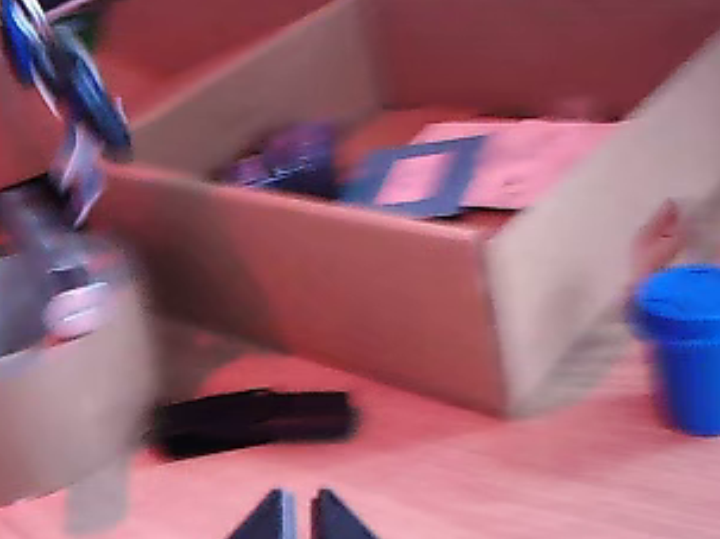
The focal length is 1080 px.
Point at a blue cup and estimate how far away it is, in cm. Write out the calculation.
Location: (704, 314)
Endpoints: (700, 267), (700, 435)
Span in the image = 435 - 267 = 168 px
Real span: about 5.0 cm
Distance = focal length * real span / span in the image = 1080 * 5.0 / 168 = 32.1 cm
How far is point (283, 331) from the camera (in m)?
0.402
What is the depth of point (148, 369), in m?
0.391
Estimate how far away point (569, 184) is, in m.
0.336
